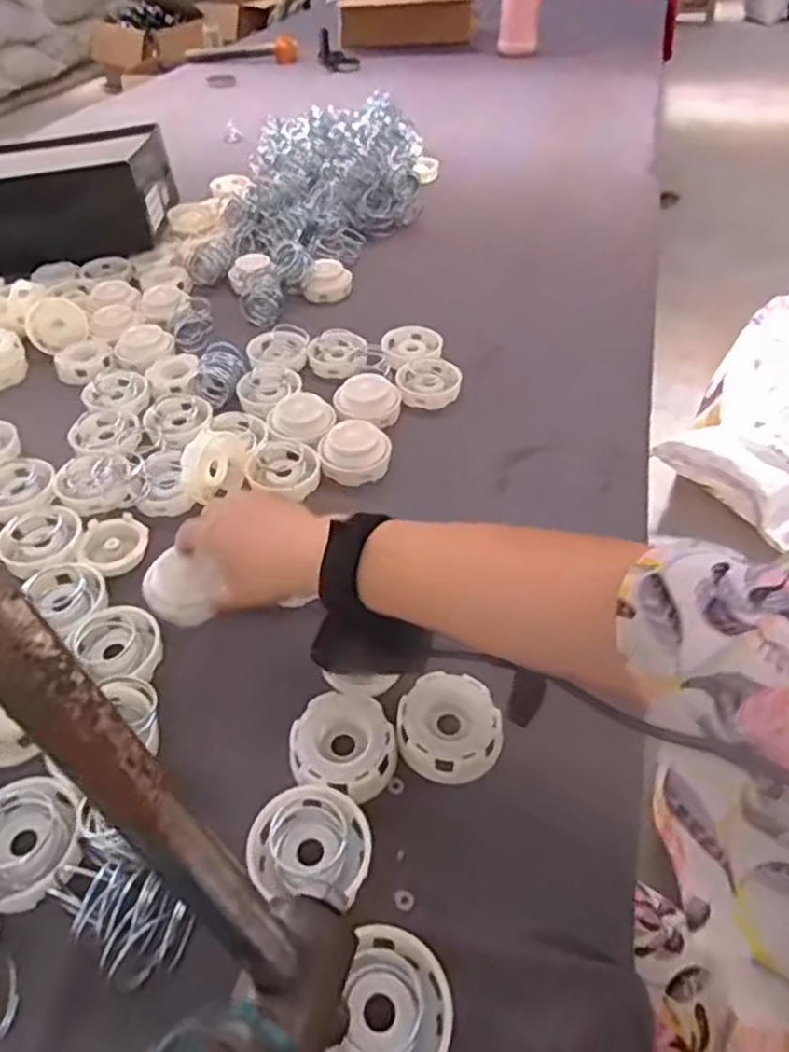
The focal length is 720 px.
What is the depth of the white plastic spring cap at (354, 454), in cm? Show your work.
Opposite edges: (318, 453), (391, 453)
Real size ≈ 6.9 cm
Size in the image = 391 - 318 = 73 px
Distance = focal length * real size / size in the image = 720 * 6.9 / 73 = 68.1 cm
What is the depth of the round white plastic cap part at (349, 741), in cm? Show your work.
Opposite edges: (356, 696), (356, 803)
Real size ≈ 6.6 cm
Size in the image = 803 - 696 = 107 px
Distance = focal length * real size / size in the image = 720 * 6.6 / 107 = 44.4 cm
